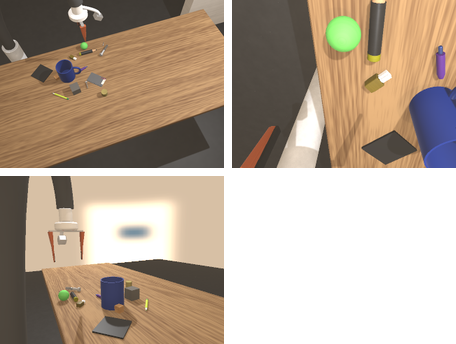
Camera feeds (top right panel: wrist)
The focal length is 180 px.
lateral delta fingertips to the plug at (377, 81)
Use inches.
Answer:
0.6 inches to the right
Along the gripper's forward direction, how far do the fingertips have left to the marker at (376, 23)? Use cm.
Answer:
13.2 centimeters
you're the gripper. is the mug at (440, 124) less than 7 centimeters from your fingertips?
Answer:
no
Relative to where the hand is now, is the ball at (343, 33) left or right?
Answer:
left
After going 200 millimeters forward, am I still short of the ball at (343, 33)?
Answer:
no
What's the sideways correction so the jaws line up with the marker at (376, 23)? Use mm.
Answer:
11 millimeters to the right
